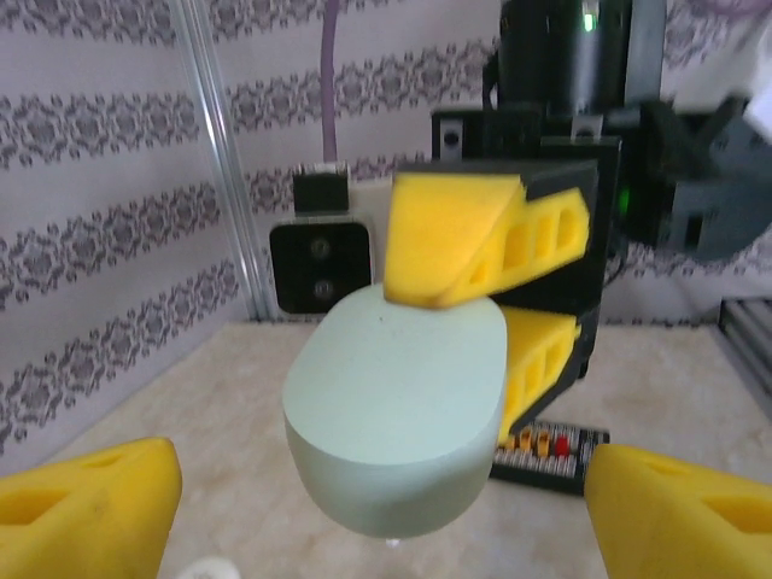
Width-wise, the mint-green charging case comes in at 38mm.
